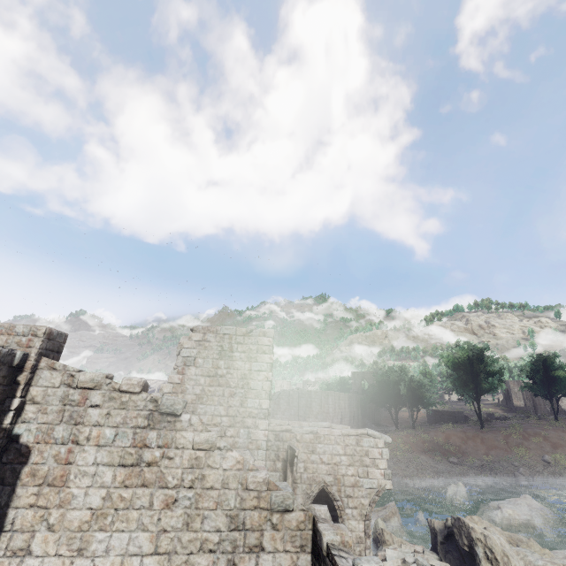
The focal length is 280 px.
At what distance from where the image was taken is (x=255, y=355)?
46.2 ft

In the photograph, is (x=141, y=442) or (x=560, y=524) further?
(x=560, y=524)

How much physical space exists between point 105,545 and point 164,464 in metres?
2.07

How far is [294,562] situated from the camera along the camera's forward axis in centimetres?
782

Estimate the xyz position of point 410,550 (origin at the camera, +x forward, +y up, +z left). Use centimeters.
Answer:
(1312, -1240, -592)

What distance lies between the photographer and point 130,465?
786cm

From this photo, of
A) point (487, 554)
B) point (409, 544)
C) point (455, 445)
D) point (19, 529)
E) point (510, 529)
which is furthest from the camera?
point (455, 445)

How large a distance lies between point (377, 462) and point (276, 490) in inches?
291

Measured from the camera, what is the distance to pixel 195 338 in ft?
46.7

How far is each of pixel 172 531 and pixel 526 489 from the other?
38.2 metres

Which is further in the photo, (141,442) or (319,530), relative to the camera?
(141,442)

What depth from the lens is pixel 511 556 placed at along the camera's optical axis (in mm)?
10453

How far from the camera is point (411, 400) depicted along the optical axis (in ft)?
155

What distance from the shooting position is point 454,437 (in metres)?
38.9

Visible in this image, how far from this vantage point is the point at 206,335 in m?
14.4

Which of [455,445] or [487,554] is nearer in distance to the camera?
[487,554]

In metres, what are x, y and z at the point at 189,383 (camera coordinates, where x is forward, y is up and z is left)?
(13.51, -4.79, 4.45)

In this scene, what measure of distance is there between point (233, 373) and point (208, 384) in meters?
1.29

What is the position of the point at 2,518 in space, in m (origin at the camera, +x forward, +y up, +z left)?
(7.00, -5.83, 6.95)

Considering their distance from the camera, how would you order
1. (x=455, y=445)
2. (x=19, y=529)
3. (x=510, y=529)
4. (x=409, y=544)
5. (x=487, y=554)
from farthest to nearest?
(x=455, y=445)
(x=510, y=529)
(x=409, y=544)
(x=487, y=554)
(x=19, y=529)

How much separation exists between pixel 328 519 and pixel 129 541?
5450mm

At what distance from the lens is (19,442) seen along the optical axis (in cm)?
761

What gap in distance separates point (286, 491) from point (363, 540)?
24.4 ft
